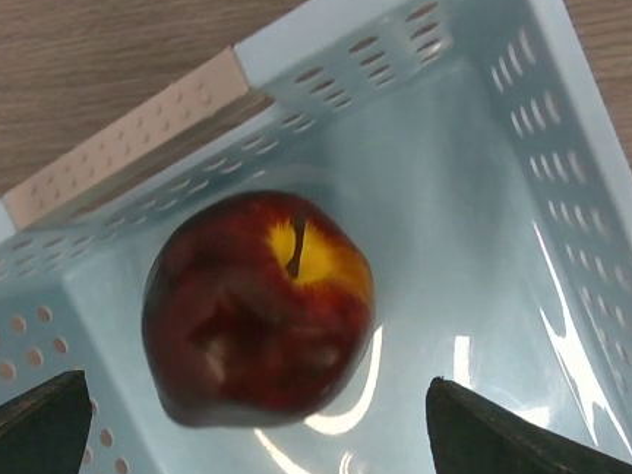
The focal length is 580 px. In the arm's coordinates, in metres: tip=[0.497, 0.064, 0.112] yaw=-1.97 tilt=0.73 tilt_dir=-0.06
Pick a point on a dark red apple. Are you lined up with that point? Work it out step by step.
Dark red apple: pixel (259, 310)
Where the gripper would land, going straight down: (278, 363)
Error right in the image ~ -0.006 m
Error up in the image ~ 0.016 m
Image right, in the arm's axes = (cos(yaw), sin(yaw)) = (cos(-1.97), sin(-1.97)) = (-0.389, -0.921)
Image up, in the arm's axes = (-sin(yaw), cos(yaw)) = (0.921, -0.389)
Move = error right * image right + error up * image up = -0.006 * (-0.389, -0.921) + 0.016 * (0.921, -0.389) = (0.017, -0.001) m
Target = tip + move = (0.497, 0.064) + (0.017, -0.001) = (0.514, 0.063) m
Length of the move = sqrt(0.017**2 + (-0.001)**2) = 0.017 m
Lined up (within 0.02 m)? 0.017 < 0.02, so yes
